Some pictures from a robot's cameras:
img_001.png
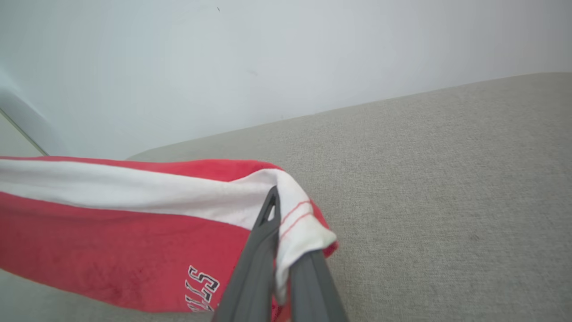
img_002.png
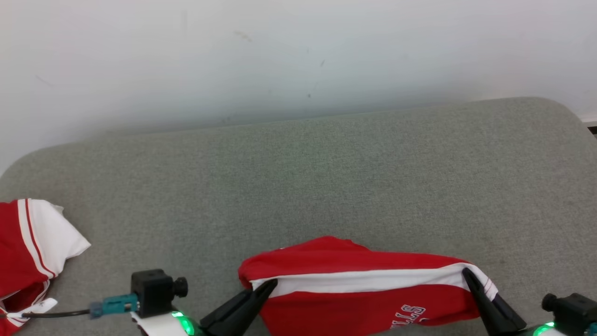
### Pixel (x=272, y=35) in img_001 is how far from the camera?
541 mm.

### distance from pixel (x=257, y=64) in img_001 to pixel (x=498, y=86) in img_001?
508 mm.

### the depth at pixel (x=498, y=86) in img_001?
309 mm.

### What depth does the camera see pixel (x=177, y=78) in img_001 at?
677 mm.

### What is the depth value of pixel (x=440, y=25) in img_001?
454 mm.

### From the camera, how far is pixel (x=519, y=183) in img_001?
179 mm.

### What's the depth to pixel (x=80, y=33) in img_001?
632 mm.

